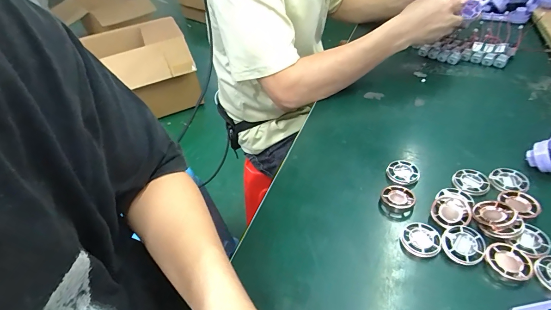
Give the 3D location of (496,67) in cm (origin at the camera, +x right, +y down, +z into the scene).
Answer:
(40.5, -16.0, 57.3)

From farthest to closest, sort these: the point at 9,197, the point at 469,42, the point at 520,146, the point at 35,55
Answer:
the point at 469,42 → the point at 520,146 → the point at 35,55 → the point at 9,197

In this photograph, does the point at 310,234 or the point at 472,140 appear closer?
the point at 310,234

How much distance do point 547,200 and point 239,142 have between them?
65.6 centimetres

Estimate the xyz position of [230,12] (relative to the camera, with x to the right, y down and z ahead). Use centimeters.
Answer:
(-7.5, -23.9, 52.3)

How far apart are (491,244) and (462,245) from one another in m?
0.030

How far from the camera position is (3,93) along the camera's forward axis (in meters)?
0.182

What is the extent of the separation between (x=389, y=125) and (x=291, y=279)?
0.302 meters

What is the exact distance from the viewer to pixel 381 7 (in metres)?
0.740

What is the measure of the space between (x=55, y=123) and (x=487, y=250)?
39.6 cm

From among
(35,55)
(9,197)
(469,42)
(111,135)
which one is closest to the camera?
(9,197)

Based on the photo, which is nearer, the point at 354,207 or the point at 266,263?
the point at 266,263

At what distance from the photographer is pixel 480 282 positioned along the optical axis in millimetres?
304

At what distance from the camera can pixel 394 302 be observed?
296mm

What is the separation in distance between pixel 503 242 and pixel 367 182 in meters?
0.156

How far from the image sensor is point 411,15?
52.9 centimetres

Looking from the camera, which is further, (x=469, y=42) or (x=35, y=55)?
(x=469, y=42)

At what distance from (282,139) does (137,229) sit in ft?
1.509

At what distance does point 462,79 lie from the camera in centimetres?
57.8

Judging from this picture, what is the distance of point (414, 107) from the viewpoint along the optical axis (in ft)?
1.728

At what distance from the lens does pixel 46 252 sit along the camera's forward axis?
0.198m

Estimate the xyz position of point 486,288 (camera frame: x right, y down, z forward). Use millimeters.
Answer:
(203, 128, 300)

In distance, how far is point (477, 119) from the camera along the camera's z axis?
0.486 metres
